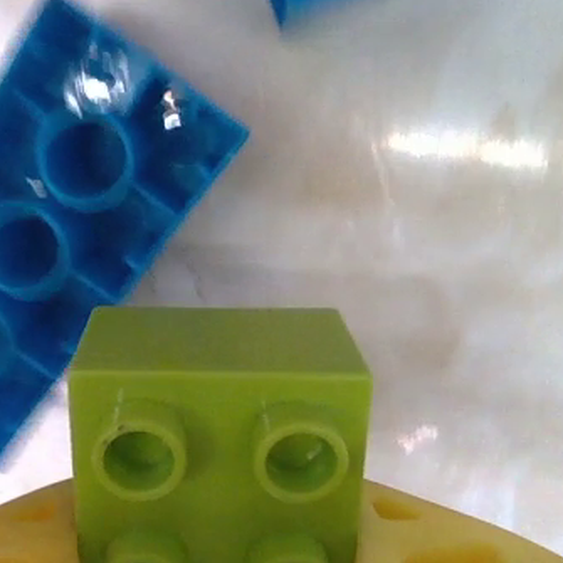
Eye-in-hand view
Compared with the blue lego at (93, 150), the lime brick at (220, 419) sits to the right in the photo.
With the blue lego at (93, 150) as reference, camera depth of the lime brick at (220, 419): closer.
Vertical direction in the photo, the blue lego at (93, 150) to the lime brick at (220, 419): down.
